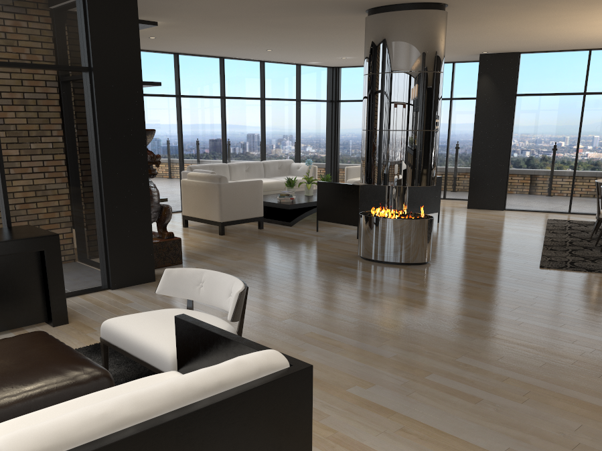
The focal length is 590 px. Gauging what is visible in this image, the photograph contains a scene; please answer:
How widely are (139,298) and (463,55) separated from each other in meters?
8.13

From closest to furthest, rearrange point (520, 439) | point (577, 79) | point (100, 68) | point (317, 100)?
point (520, 439), point (100, 68), point (577, 79), point (317, 100)

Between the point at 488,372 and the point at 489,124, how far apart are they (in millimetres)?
8008

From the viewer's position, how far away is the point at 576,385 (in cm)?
362

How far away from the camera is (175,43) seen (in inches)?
365

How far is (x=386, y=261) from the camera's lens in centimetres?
681

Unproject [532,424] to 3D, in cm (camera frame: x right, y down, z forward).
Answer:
(125, 107, 311)

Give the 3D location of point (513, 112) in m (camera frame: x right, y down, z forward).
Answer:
(3.74, -1.98, 10.81)

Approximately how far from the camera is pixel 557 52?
10.5 metres

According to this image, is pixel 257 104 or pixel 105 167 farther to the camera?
pixel 257 104

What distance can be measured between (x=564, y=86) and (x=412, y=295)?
22.2 feet

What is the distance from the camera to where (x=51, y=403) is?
252 centimetres

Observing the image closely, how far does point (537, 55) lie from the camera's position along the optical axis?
10.7 meters

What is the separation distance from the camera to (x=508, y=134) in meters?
10.9

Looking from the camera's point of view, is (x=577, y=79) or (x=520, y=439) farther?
(x=577, y=79)

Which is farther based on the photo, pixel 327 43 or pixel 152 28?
pixel 327 43

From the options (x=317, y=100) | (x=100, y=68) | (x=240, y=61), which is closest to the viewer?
(x=100, y=68)

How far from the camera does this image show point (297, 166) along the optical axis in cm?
1209

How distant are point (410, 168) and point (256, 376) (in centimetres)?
497

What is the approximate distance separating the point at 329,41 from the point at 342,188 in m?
2.36

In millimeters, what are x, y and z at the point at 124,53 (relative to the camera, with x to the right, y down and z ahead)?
(-1610, -1556, 5542)

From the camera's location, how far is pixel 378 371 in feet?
12.5

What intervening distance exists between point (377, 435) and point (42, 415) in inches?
65.3
